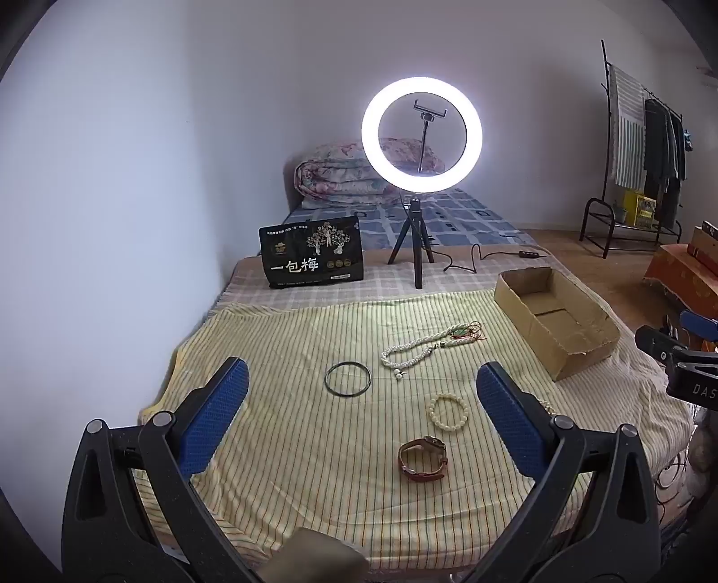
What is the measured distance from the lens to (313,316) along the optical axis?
0.543 meters

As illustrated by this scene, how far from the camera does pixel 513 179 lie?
67.15 inches

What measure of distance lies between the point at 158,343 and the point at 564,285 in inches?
32.65

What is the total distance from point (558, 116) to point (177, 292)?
244.2 cm

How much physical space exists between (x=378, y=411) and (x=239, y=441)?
0.648 feet

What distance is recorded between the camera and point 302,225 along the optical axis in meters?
0.619

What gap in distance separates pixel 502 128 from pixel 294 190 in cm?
146.7

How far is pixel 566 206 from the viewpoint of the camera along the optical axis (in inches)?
69.38

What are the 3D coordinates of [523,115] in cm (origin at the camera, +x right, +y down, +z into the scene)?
(116.6, -119.8, 144.2)

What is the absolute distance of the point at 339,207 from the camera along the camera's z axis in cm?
131.4

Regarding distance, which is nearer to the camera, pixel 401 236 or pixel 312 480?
pixel 312 480

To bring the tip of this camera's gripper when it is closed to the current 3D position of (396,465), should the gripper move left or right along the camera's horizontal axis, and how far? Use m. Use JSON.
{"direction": "right", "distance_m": 0.044}

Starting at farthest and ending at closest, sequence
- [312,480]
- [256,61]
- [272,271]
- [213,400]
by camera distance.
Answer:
[256,61] > [272,271] > [312,480] > [213,400]

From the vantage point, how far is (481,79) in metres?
1.345

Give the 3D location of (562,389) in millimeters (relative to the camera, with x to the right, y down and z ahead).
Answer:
(321, 169, 329)

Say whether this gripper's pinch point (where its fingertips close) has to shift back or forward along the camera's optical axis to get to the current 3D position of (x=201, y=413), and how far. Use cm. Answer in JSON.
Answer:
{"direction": "back", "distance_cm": 6.1}

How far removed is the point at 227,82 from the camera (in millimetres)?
577

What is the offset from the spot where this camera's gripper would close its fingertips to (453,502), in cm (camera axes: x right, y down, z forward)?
(10.5, 21.1, 9.3)

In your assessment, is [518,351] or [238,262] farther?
[238,262]

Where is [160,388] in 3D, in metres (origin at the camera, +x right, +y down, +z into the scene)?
(-0.354, 0.186, 0.370)

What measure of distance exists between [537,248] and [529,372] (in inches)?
23.29

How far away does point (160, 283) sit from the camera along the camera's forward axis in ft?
1.346

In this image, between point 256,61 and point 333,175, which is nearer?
point 256,61

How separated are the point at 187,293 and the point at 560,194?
8.018 ft

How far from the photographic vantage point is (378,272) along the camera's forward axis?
0.693 meters

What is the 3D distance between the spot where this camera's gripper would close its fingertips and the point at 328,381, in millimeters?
298

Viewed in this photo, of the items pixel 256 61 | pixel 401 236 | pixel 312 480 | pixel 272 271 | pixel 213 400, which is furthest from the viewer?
pixel 256 61
